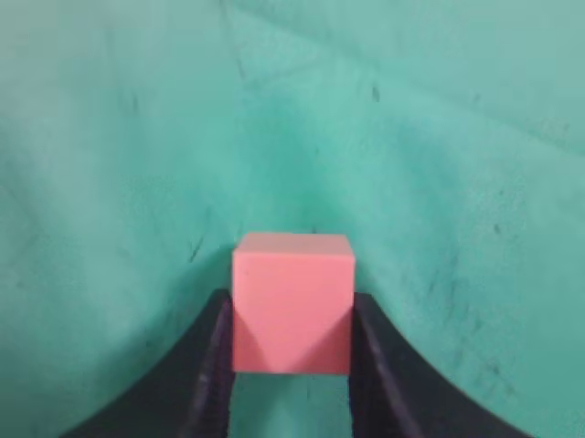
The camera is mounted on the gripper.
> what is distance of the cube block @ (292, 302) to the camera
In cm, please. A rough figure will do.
about 11 centimetres
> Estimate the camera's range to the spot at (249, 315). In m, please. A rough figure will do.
about 0.10 metres
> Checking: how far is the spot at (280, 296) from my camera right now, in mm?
about 109 millimetres
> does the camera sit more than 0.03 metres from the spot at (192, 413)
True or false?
true
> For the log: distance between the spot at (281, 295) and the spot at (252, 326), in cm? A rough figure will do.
about 1 centimetre
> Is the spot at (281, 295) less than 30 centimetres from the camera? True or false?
true
